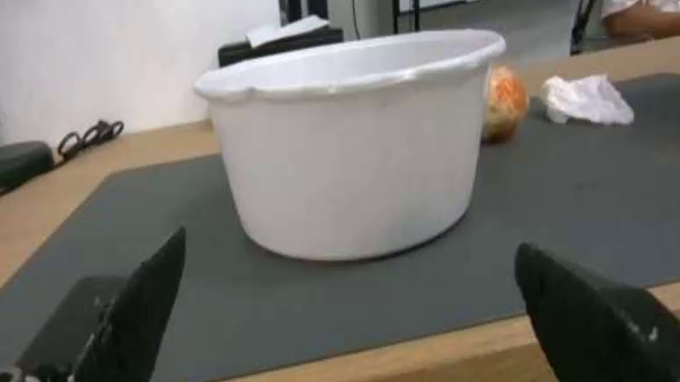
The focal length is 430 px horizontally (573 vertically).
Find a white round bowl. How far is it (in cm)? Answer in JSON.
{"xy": [351, 139], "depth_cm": 24.1}
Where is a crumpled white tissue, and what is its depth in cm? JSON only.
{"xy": [586, 101], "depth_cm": 45.2}
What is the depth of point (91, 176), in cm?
55.9
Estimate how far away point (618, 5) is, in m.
1.749
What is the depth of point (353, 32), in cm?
277.7
